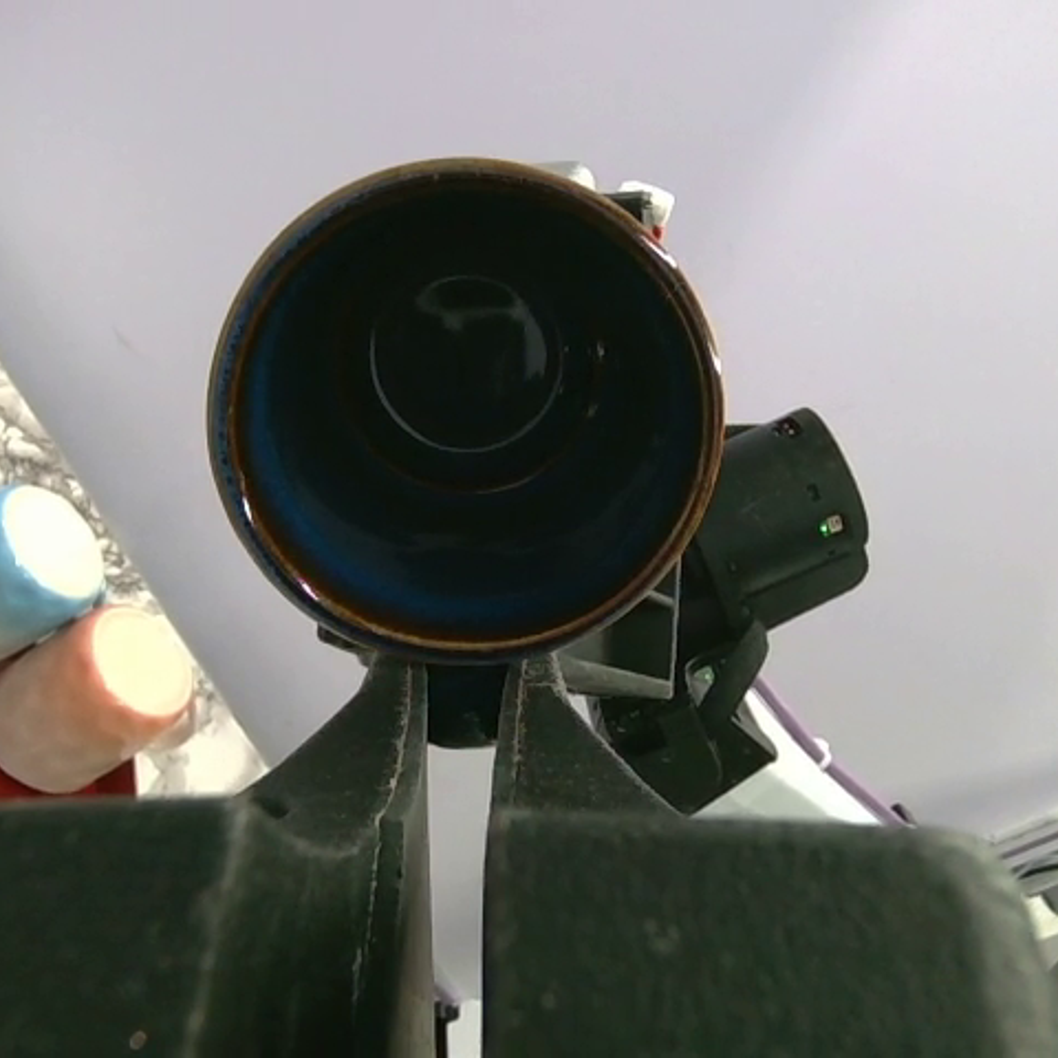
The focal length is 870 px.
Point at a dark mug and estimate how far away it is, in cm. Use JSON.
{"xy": [468, 424], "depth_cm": 13.2}
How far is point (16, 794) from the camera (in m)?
0.49
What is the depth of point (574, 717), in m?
0.10
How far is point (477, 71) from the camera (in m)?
0.64
